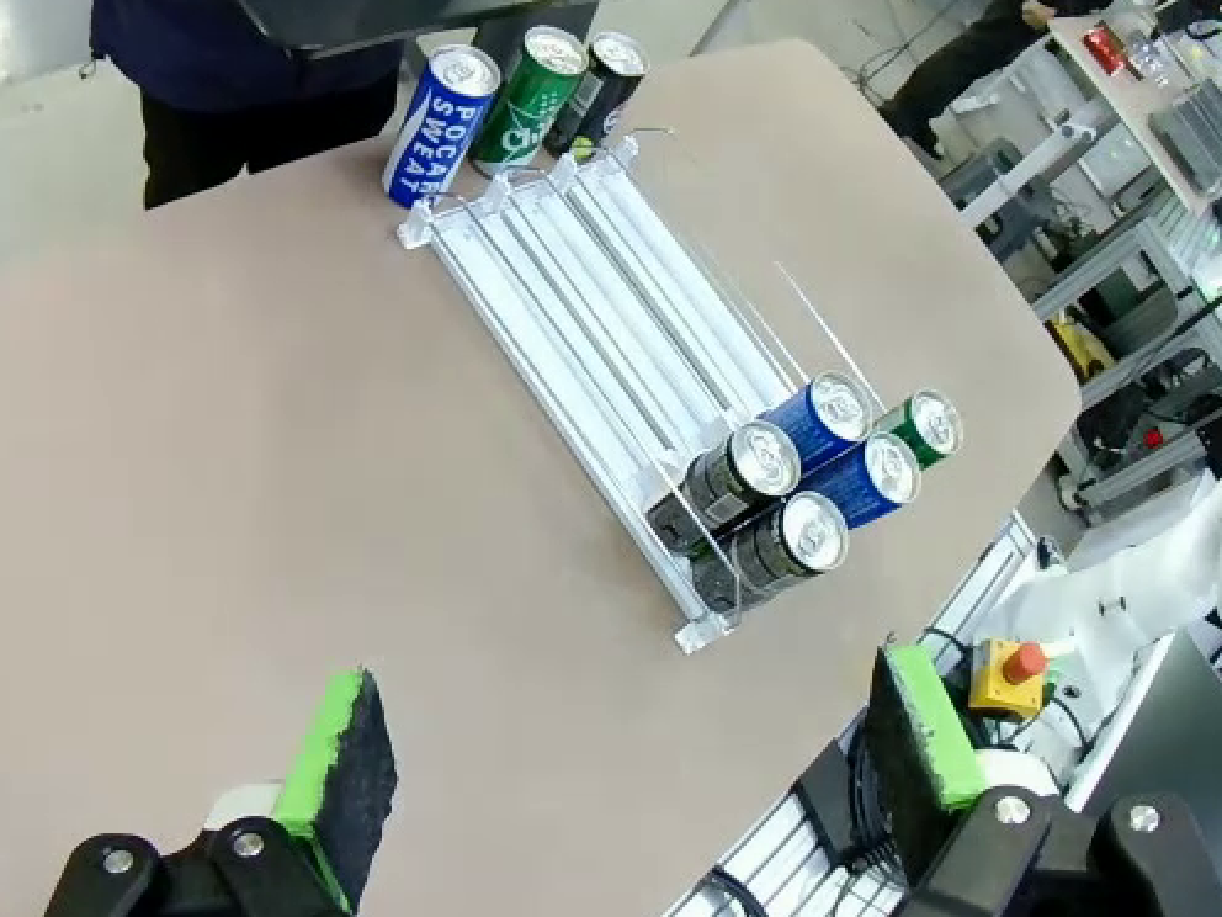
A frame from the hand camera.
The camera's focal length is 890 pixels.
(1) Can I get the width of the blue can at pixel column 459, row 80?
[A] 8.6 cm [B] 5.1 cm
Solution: B
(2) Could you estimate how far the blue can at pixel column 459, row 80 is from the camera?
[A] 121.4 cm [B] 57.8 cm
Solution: B
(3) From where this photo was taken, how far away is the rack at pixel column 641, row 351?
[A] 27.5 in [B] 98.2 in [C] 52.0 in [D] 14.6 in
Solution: A
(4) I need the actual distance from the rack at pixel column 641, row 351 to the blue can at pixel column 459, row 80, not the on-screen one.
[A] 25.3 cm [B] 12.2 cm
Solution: A
